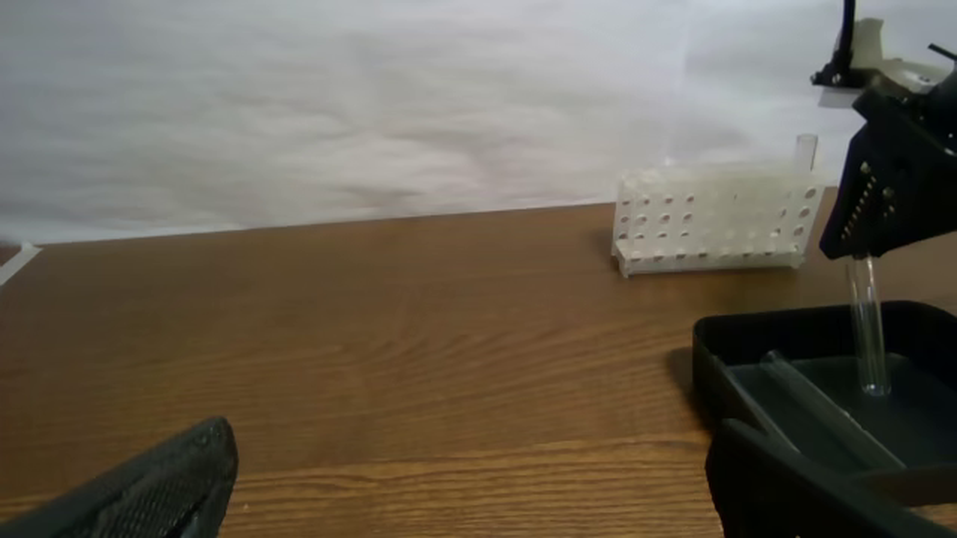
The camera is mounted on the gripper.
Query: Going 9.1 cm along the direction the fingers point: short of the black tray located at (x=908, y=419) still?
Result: Yep.
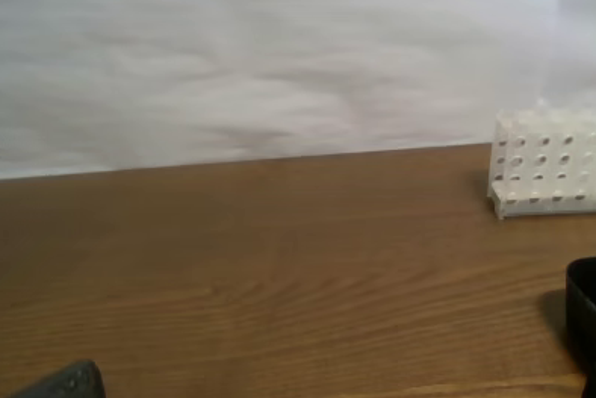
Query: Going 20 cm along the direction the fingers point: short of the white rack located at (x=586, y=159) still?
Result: Yep.
